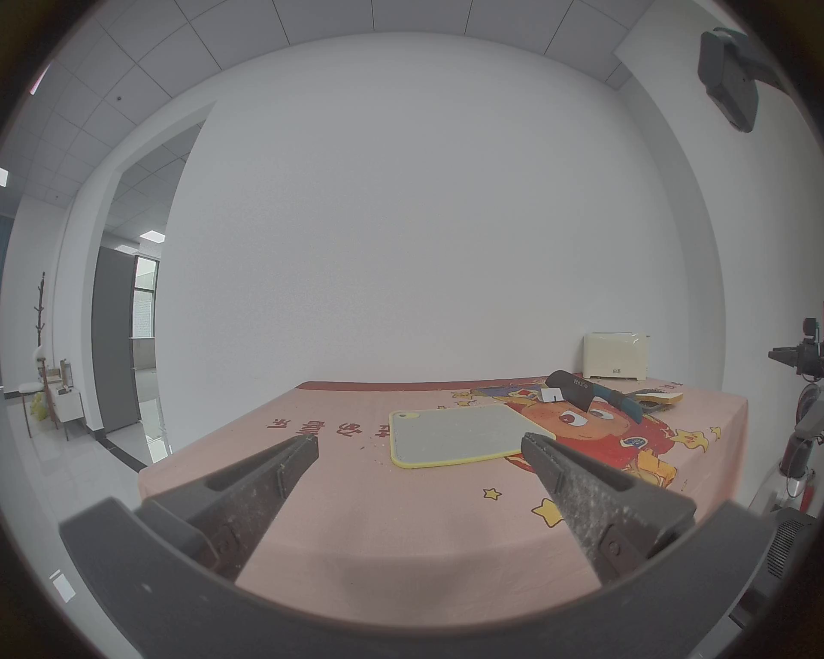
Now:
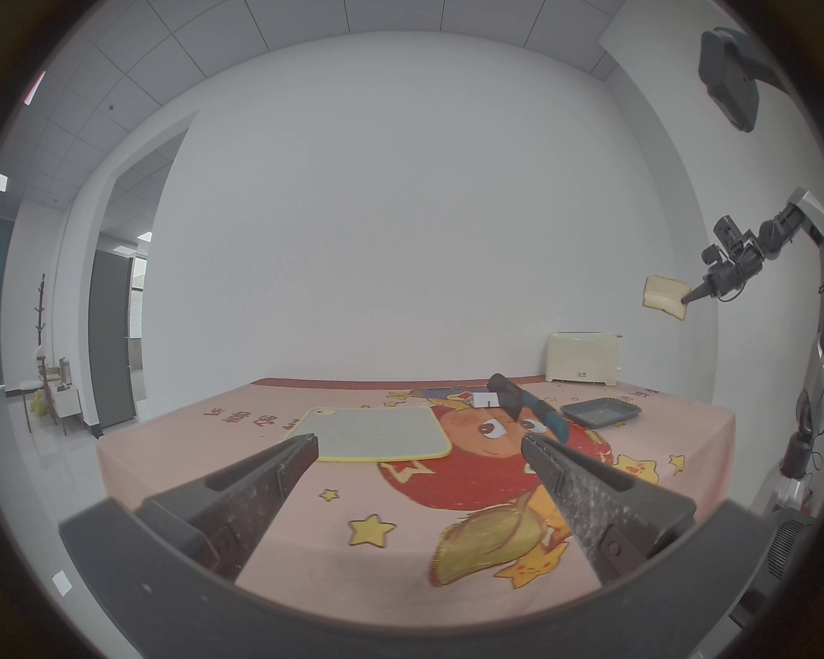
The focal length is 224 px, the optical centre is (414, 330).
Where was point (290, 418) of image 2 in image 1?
[376, 424]
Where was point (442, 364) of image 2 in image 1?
[491, 363]
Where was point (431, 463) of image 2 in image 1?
hidden
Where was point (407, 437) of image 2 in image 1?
[510, 432]
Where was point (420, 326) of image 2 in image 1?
[471, 327]
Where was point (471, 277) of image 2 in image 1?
[516, 281]
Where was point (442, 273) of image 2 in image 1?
[490, 276]
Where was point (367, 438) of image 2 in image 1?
[475, 437]
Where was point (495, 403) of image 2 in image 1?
[559, 397]
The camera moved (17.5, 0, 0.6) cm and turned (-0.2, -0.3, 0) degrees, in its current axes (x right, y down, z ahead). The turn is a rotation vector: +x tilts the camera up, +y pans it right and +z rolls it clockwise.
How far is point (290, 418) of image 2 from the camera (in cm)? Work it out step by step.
Same point in image 1: (376, 424)
Lens distortion: too large to triangulate
Depth by eye ≈ 39.4 cm
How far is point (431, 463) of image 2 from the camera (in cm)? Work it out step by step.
Same point in image 1: hidden, so can't triangulate
Depth by eye ≈ 26.9 cm
